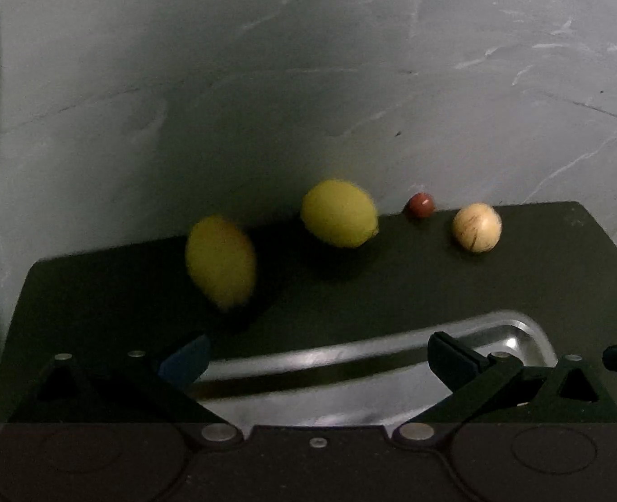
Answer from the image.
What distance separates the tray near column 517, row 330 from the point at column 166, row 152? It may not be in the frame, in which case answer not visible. about 292 mm
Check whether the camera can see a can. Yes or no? no
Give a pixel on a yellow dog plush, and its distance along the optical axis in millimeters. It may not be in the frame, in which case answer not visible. not visible
